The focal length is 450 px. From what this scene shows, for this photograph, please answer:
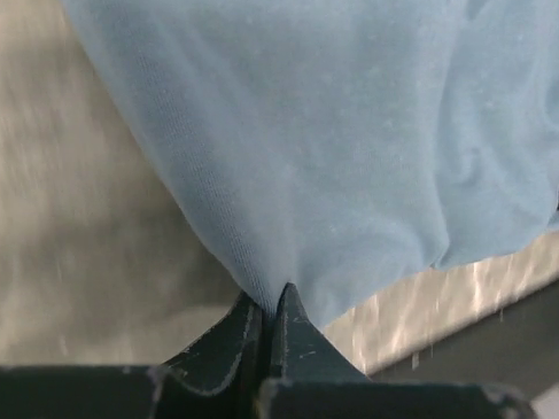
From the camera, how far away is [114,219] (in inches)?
5.89

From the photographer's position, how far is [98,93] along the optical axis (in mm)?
136

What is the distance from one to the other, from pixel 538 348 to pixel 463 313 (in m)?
0.121

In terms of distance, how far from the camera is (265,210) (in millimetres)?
157

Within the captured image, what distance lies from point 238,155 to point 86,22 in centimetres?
5.6

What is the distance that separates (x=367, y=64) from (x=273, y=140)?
0.154 feet

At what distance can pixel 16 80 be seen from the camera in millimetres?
125

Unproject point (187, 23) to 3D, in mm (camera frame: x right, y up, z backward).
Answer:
(-27, 55, -138)

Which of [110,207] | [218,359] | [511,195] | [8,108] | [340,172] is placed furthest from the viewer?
[511,195]

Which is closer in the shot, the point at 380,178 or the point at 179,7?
the point at 179,7

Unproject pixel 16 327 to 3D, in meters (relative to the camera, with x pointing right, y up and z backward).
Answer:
(-0.085, -0.038, -0.144)

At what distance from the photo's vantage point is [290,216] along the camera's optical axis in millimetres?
170

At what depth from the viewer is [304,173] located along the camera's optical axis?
17.4 centimetres

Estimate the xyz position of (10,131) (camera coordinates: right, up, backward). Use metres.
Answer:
(-0.075, 0.022, -0.128)

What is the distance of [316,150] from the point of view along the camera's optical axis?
0.571ft

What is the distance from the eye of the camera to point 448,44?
18.7 cm

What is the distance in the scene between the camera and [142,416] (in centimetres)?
3.3

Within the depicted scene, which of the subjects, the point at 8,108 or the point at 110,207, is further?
the point at 110,207

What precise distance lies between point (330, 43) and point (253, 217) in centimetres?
6.9

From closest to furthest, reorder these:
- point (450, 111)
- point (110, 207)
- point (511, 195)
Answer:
point (110, 207)
point (450, 111)
point (511, 195)

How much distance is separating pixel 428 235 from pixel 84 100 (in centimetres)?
15.2

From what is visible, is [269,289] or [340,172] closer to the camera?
[269,289]

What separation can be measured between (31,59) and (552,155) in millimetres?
236
